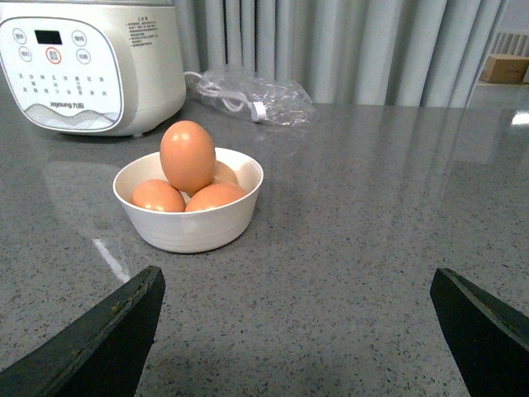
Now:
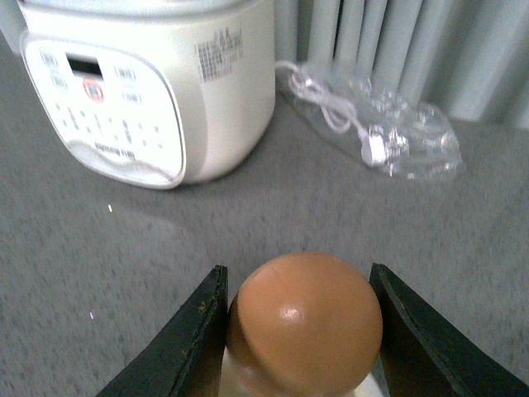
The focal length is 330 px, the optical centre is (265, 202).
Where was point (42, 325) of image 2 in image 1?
[20, 203]
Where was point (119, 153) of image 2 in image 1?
[71, 106]
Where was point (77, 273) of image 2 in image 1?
[42, 181]
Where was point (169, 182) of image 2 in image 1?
[111, 124]
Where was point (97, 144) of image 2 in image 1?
[52, 102]
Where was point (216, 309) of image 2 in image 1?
on the gripper
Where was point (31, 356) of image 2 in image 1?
[15, 215]
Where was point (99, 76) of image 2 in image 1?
[59, 43]
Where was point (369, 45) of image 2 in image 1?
[248, 56]
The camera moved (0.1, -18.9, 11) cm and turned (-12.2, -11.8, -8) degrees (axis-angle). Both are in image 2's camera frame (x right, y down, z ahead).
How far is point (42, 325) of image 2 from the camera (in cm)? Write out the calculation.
In image 1: (20, 203)
Lens distortion: small
Corrected for the turn = (20, 203) rotated by (12.2, 11.8, 8) degrees = (114, 109)
Parallax in y = 109 - 325 = -216 px
Pixels from centre = 109 - 202 = -93 px
Depth = (focal length * move down - pixels from centre * move ahead) / parallax = (330 * (-18.9) - (-93) * 11) / (-216) = (-6237 - (-1023)) / (-216) = -5214 / (-216) = 24.1 cm
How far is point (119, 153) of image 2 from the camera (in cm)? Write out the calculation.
In image 1: (71, 106)
Lens distortion: small
Corrected for the turn = (71, 106) rotated by (12.2, 11.8, 8) degrees = (160, 14)
Parallax in y = 14 - 153 = -139 px
Pixels from centre = 14 - 202 = -188 px
Depth = (focal length * move down - pixels from centre * move ahead) / parallax = (330 * (-18.9) - (-188) * 11) / (-139) = (-6237 - (-2068)) / (-139) = -4169 / (-139) = 30.0 cm
